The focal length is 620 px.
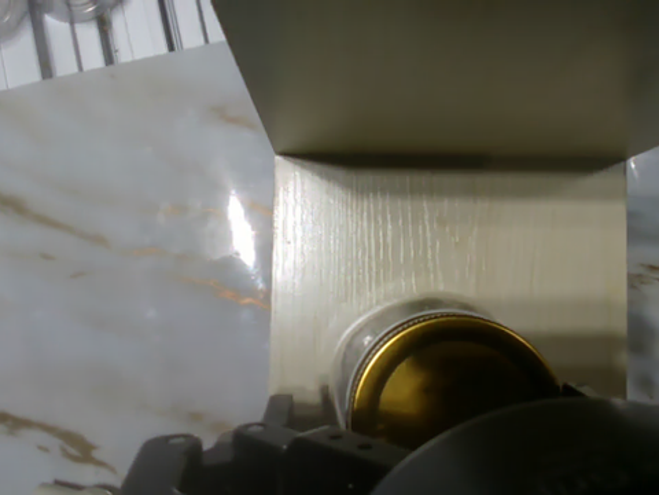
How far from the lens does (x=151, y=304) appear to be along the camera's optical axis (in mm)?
424

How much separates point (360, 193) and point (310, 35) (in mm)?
147

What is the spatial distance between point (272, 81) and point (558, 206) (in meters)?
0.170

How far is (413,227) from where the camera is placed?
0.975 feet

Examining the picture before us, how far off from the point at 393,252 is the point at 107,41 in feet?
0.905

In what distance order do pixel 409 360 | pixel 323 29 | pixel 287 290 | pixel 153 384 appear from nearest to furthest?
pixel 323 29 → pixel 409 360 → pixel 287 290 → pixel 153 384

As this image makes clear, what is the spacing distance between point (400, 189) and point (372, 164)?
0.058ft

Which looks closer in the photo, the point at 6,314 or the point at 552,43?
the point at 552,43

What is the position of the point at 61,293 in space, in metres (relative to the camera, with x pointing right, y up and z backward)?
(-0.184, -0.032, -0.423)

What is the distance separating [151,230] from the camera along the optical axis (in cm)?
42.7

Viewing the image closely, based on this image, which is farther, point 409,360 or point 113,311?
point 113,311

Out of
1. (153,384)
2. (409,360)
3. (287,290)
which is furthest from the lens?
(153,384)

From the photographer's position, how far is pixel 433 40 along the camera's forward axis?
16.0 cm

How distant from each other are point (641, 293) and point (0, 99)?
0.462 meters

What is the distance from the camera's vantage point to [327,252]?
0.296 metres

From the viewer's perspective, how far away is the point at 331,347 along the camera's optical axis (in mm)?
294

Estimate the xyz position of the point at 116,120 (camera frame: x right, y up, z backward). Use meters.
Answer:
(-0.149, 0.089, -0.432)

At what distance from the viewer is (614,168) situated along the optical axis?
0.300m

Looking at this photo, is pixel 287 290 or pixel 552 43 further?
pixel 287 290

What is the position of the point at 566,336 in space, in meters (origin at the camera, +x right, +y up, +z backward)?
(0.112, -0.042, -0.296)

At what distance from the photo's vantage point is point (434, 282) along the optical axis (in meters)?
0.296

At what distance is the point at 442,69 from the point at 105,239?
0.313 meters

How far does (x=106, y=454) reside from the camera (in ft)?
1.370
